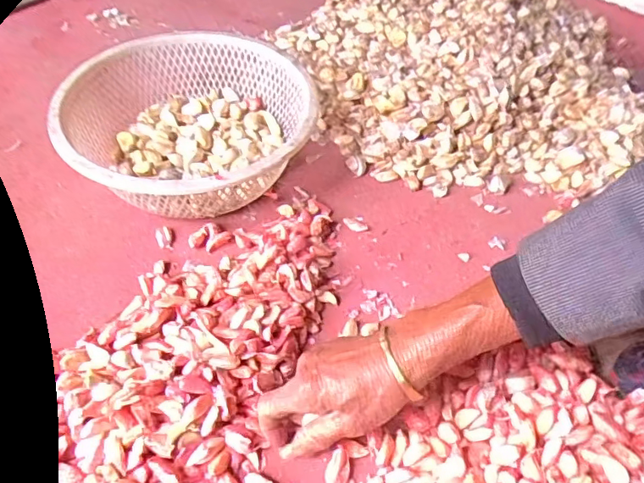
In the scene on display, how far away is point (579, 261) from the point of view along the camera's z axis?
1.054 feet

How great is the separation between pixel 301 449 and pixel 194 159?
356 mm

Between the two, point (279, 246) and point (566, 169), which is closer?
point (279, 246)

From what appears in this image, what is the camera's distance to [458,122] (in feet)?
2.144

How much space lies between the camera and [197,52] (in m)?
0.673

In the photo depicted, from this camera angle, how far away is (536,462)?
37.7cm

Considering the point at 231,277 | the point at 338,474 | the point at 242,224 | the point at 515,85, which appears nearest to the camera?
the point at 338,474

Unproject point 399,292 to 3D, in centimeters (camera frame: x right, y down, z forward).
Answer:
(7.8, 5.2, 52.7)

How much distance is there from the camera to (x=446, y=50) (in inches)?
28.74

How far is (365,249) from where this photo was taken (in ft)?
1.861

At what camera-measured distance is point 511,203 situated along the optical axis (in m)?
0.613

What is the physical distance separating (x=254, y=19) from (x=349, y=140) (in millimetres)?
394

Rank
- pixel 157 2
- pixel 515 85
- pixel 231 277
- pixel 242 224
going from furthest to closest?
pixel 157 2, pixel 515 85, pixel 242 224, pixel 231 277

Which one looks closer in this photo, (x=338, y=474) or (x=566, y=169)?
(x=338, y=474)

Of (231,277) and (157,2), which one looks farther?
(157,2)

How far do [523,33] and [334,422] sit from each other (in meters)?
0.634

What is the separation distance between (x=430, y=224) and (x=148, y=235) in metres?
0.312

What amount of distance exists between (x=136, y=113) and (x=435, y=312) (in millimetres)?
492

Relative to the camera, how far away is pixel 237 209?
0.592m

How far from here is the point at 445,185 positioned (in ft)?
2.060

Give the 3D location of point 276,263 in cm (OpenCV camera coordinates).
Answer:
(-4.5, 2.1, 51.6)

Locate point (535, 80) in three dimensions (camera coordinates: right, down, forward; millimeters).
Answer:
(284, -215, 701)

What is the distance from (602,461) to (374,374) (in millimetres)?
173
